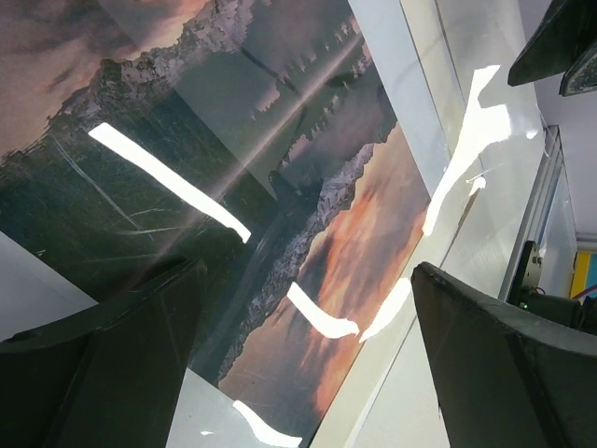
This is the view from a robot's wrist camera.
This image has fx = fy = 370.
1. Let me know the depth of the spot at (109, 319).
about 8.6 centimeters
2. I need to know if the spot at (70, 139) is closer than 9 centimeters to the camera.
no
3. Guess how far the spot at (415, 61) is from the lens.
about 26.2 centimeters
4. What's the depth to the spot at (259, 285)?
about 17.7 centimeters
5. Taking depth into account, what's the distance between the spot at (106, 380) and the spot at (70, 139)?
about 8.0 centimeters
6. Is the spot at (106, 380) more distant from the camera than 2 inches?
yes
